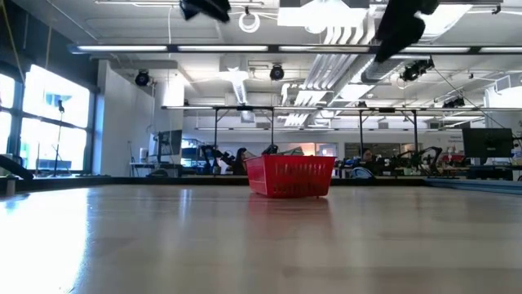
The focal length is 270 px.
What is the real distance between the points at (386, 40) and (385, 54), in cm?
2.5
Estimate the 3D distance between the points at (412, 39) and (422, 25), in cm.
3.1
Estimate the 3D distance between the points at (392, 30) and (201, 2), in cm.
28.4
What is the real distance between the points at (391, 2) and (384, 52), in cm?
9.9
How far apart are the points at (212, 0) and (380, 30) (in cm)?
25.5
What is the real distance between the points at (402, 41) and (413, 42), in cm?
1.9
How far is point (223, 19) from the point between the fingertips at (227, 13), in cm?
1.7
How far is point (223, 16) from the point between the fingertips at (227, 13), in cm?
1.7
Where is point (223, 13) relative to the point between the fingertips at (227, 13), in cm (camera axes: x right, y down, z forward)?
-0.9, -0.8, 1.5
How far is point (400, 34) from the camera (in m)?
0.425
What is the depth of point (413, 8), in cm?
32.7
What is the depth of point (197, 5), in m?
0.414
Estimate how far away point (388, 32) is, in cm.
34.2
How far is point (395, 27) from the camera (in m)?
0.338
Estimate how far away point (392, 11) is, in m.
0.338
